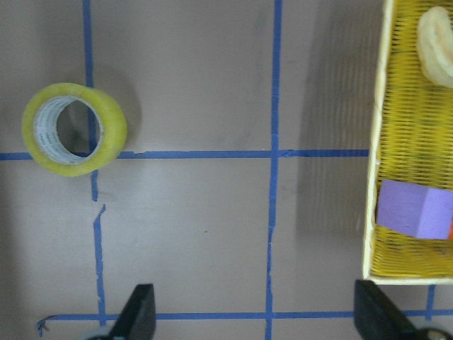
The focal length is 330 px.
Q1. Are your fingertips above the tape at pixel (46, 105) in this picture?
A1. No.

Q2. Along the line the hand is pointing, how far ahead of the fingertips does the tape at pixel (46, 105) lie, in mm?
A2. About 242mm.

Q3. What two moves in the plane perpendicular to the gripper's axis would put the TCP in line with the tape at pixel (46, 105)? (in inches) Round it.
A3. Left by 9in / up by 4in.

